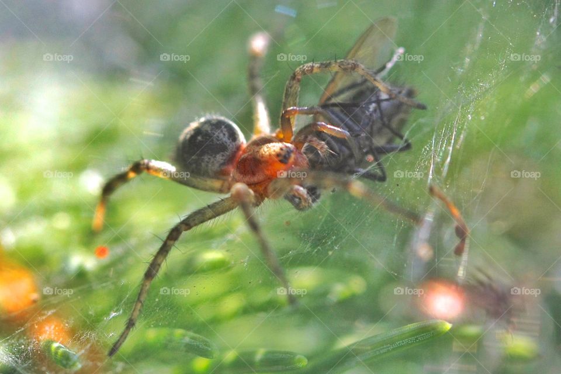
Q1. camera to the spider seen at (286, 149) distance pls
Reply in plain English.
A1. About 1.7 inches.

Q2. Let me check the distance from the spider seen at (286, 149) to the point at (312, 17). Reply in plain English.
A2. Estimated: 0.5 inches.

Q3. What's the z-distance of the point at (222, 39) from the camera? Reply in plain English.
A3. Close to 2.2 inches.

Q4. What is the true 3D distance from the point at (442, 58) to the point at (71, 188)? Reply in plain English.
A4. It's about 0.8 inches.

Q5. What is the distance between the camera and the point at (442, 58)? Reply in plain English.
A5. Depth: 1.6 inches.

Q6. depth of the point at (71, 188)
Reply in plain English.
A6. 1.8 inches, roughly.

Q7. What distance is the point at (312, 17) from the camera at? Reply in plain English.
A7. It's about 2.0 inches away.

